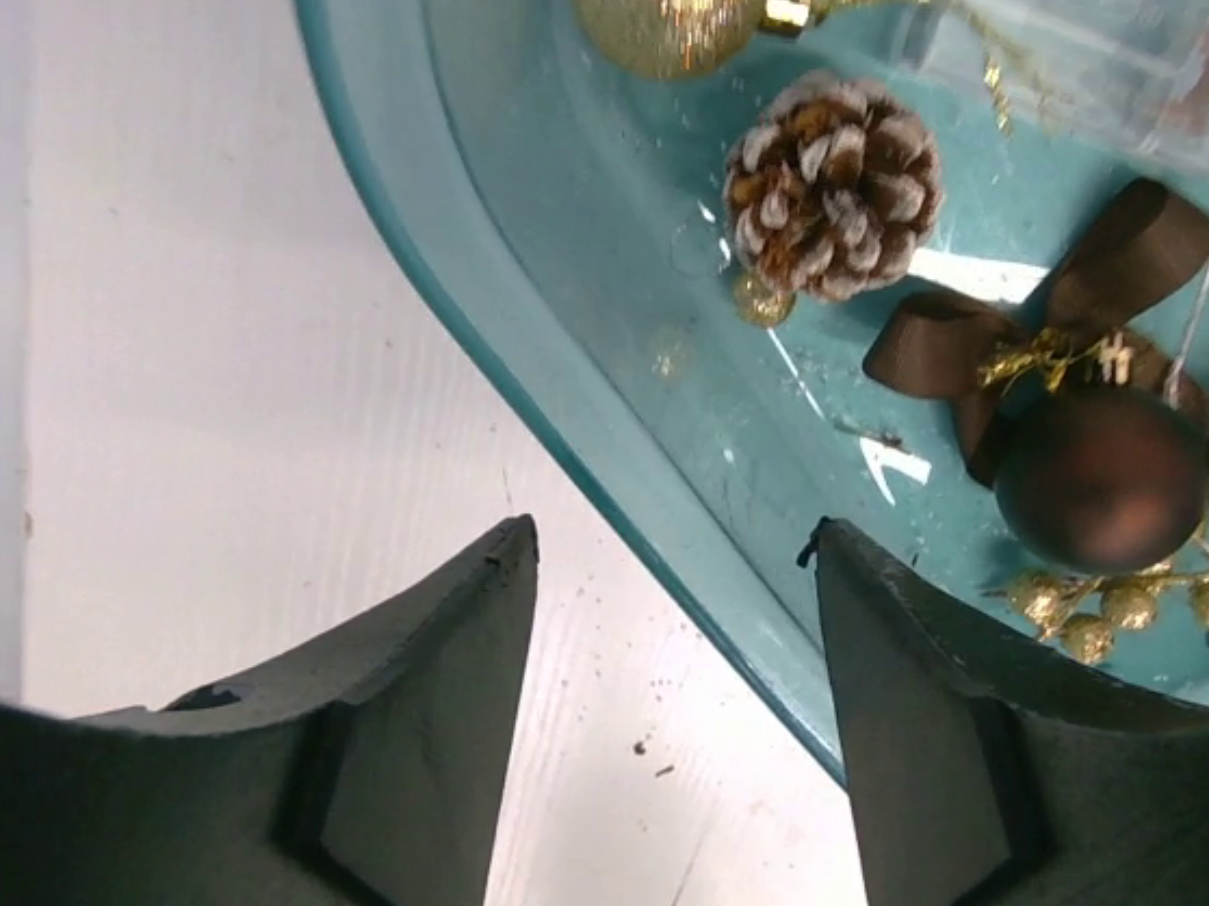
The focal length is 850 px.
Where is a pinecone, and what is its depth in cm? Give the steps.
Location: (835, 185)
Opposite edges: (761, 278), (907, 109)
Apparent size = sqrt((907 - 761)^2 + (278 - 109)^2) = 223 px
Actual size: about 4.2 cm
Distance = focal length * actual size / apparent size = 850 * 4.2 / 223 = 16.0 cm
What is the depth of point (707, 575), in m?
0.217
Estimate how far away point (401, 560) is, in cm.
23.0
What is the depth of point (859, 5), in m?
0.180
